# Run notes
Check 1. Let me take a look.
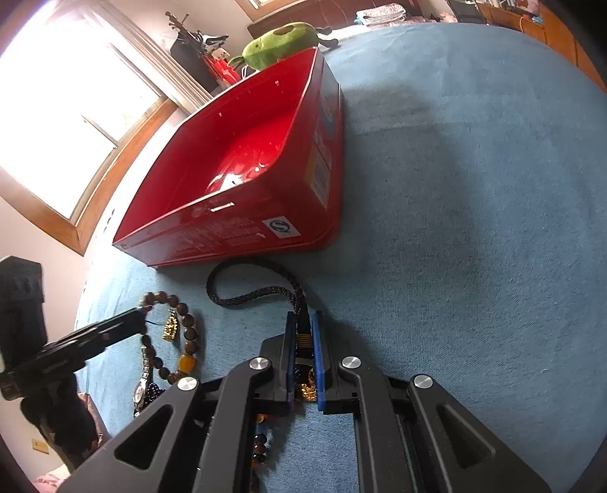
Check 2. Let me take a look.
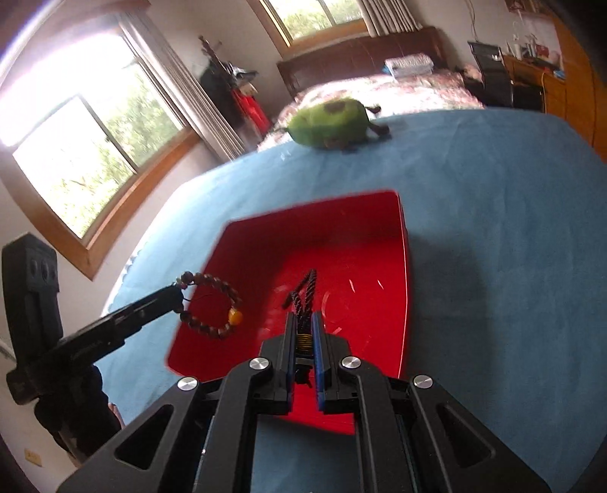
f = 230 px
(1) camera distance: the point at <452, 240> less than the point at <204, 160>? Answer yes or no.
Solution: yes
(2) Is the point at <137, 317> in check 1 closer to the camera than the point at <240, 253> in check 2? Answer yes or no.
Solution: yes
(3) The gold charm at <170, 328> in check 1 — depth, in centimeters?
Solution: 18.5 cm
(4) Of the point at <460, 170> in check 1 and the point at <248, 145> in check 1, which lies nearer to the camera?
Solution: the point at <460, 170> in check 1
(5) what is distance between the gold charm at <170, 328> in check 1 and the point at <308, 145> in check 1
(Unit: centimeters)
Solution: 19.1 cm
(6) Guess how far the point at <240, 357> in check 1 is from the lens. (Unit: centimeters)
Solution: 14.3 cm
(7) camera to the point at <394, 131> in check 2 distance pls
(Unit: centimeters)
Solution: 42.6 cm
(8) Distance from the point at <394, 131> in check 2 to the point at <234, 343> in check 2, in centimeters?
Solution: 50.7 cm
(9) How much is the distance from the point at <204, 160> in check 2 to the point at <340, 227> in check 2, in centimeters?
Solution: 194.1 cm
